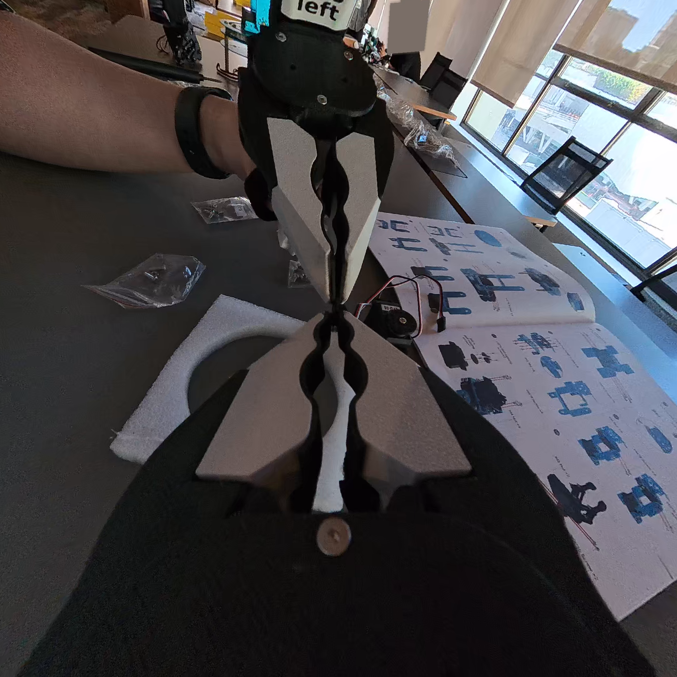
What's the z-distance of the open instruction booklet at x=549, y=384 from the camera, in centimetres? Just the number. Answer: 26.5
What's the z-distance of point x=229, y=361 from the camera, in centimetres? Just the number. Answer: 19.3
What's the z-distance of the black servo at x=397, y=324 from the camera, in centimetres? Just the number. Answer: 19.2
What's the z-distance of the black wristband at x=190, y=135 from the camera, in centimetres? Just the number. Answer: 23.0
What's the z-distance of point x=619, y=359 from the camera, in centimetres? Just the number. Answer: 32.1
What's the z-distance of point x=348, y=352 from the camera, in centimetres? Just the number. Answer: 10.4
